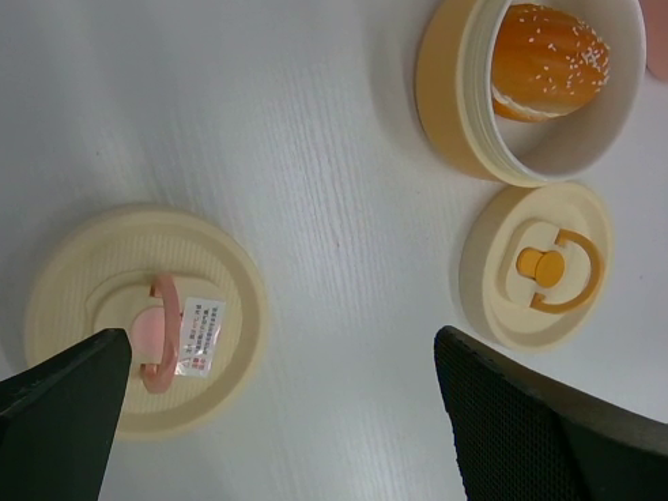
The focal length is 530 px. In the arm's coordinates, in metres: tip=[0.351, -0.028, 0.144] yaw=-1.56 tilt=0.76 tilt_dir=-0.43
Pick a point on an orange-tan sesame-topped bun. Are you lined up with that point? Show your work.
Orange-tan sesame-topped bun: at (548, 71)
Going straight down, the gripper lands at: (191, 271)
Offset right in the image ≈ 0.169 m
Offset up in the image ≈ 0.092 m
Image right, in the arm's axes = (cos(yaw), sin(yaw)) = (cos(-1.56), sin(-1.56)) = (0.011, -1.000)
Image up, in the arm's axes = (-sin(yaw), cos(yaw)) = (1.000, 0.011)
Move = offset right × image right + offset up × image up = 0.169 × (0.011, -1.000) + 0.092 × (1.000, 0.011) = (0.094, -0.168) m
New position = tip + move = (0.351, -0.028) + (0.094, -0.168) = (0.445, -0.196) m
Distance to move = √(0.094² + (-0.168)²) = 0.193 m
Lined up (within 0.02 m)? 0.193 ≥ 0.02, so no
